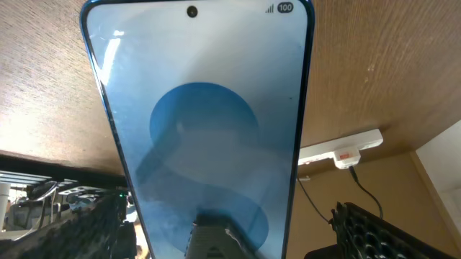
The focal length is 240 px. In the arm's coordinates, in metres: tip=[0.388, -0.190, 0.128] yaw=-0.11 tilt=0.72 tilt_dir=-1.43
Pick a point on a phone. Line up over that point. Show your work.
Phone: at (180, 101)
Going straight down, the gripper lands at: (221, 176)
Offset right in the picture ≈ -0.010 m
Offset up in the picture ≈ 0.026 m
Picture right, in the arm's axes = (cos(yaw), sin(yaw)) = (cos(-0.11), sin(-0.11)) = (0.994, -0.110)
Picture up, in the arm's axes = (-sin(yaw), cos(yaw)) = (0.110, 0.994)
Move = offset right · picture right + offset up · picture up = -0.010 · (0.994, -0.110) + 0.026 · (0.110, 0.994) = (-0.007, 0.027) m
Target = tip + move = (0.388, -0.190) + (-0.007, 0.027) = (0.381, -0.163) m
Length of the move = √((-0.007)² + 0.027²) = 0.028 m
Lined up before moving (within 0.02 m)? 0.028 ≥ 0.02, so no
